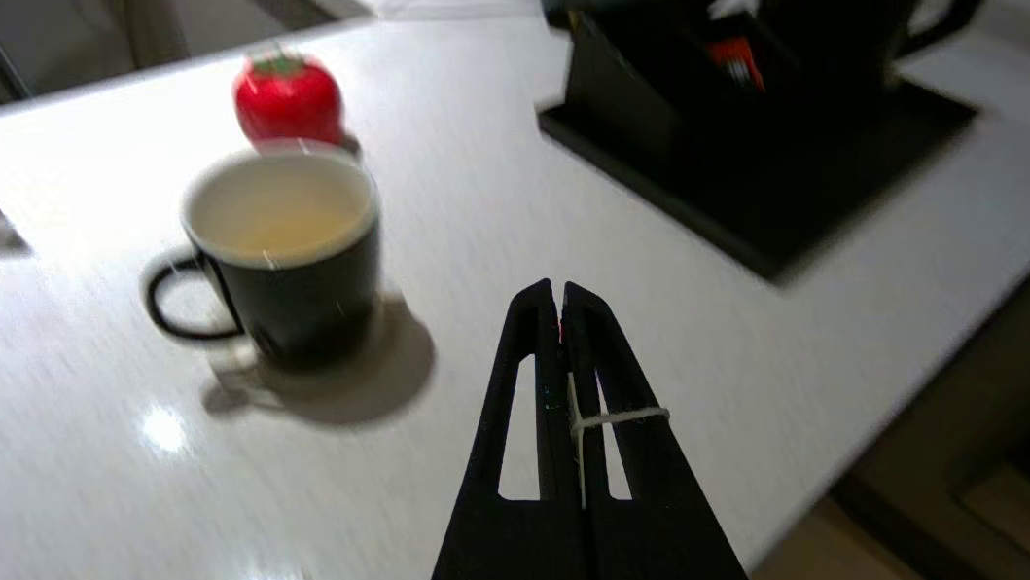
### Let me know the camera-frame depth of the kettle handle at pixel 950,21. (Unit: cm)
That's 54.1cm.

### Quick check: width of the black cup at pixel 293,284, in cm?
9.7cm, roughly.

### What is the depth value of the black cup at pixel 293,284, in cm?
Looks like 29.6cm.

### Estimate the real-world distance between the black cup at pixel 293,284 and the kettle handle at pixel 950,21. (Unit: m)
Close to 0.597m.

